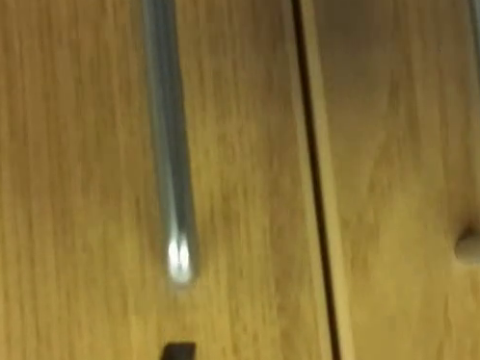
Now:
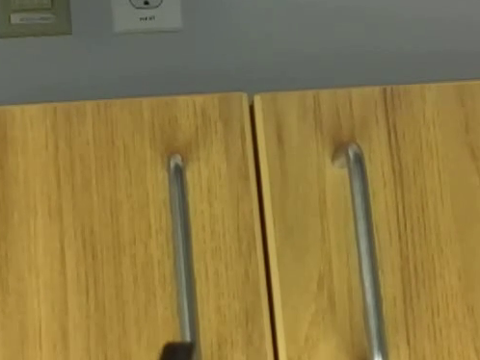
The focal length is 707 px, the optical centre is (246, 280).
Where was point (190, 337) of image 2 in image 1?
[172, 168]
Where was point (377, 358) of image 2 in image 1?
out of view
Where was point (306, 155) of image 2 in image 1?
out of view
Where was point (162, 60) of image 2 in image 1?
out of view
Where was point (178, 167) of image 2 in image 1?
out of view
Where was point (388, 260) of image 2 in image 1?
out of view
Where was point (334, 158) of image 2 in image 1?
out of view
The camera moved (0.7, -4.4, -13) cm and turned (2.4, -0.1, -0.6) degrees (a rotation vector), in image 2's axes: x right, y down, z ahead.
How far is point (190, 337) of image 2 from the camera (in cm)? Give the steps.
In image 1: (172, 168)
Lens distortion: small
Corrected for the turn = (172, 168) rotated by (-2.4, 0.1, 0.6) degrees = (175, 197)
Shift in y = 197 - 337 = -140 px
Pixels from centre = 197 - 280 = -83 px
Depth = (focal length × move down - pixels from centre × move ahead) / shift = (707 × (-4.4) - (-83) × (-13)) / (-140) = (-3110.8 - 1079) / (-140) = -4189.8 / (-140) = 29.9 cm
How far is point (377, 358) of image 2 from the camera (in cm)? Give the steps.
In image 1: out of view, so can't triangulate
Depth by eye ≈ 28.9 cm
